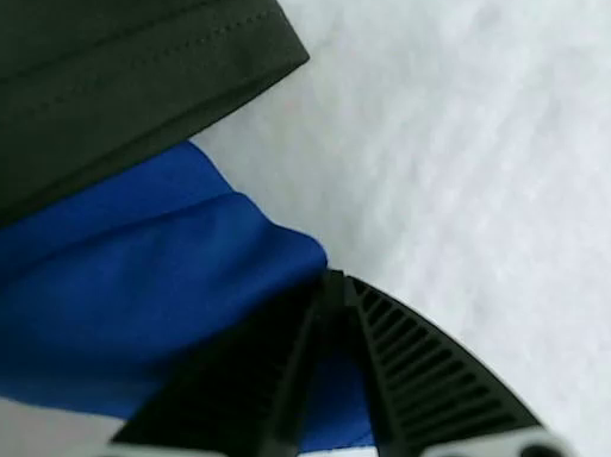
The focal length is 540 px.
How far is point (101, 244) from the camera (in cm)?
10.2
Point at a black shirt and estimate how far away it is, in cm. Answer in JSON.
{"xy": [110, 32], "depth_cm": 9.8}
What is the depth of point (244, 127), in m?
0.124
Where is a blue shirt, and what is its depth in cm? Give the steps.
Position in the image: (133, 283)
Endpoints: (63, 198), (182, 355)
Size in pixels = √((182 - 63)² + (355 - 198)²) = 197 px
Actual size ≈ 3.7 cm
Distance from the camera = focal length · actual size / size in pixels = 540 · 3.7 / 197 = 10.1 cm
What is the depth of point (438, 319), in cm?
13.2
